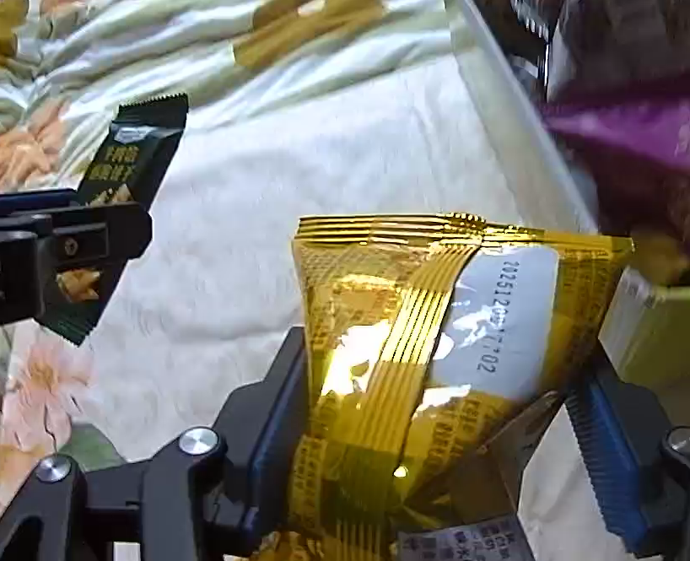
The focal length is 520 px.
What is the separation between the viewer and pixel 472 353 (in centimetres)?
9.3

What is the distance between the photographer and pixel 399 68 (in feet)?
2.180

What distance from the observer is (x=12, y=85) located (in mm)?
928

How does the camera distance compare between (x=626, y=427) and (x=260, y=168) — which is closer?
(x=626, y=427)

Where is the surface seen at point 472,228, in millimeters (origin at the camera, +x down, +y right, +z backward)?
(-12, 29, -113)

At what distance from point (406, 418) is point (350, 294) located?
2.9cm

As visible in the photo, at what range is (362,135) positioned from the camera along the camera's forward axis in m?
0.392

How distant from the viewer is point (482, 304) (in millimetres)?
97

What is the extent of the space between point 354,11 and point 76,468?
0.809 meters

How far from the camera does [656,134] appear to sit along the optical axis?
189mm

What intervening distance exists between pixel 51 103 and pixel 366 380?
1.089 metres

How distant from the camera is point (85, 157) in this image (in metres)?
0.786

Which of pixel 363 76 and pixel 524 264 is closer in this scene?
pixel 524 264

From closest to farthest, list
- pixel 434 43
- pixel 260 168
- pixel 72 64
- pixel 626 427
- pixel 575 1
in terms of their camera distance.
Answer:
1. pixel 626 427
2. pixel 575 1
3. pixel 260 168
4. pixel 434 43
5. pixel 72 64

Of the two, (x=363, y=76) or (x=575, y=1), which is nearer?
(x=575, y=1)

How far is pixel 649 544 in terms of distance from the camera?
0.061 m

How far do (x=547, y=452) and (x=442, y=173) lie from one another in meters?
0.203

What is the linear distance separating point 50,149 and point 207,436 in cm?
95.4

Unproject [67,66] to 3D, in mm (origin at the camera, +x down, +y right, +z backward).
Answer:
(-421, -614, -926)

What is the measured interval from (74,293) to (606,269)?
195 millimetres

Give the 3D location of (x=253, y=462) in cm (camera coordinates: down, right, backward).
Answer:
(3.0, -1.6, -8.0)

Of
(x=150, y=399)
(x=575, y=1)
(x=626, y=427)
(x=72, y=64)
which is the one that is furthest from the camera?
(x=72, y=64)

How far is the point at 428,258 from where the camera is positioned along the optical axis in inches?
4.22
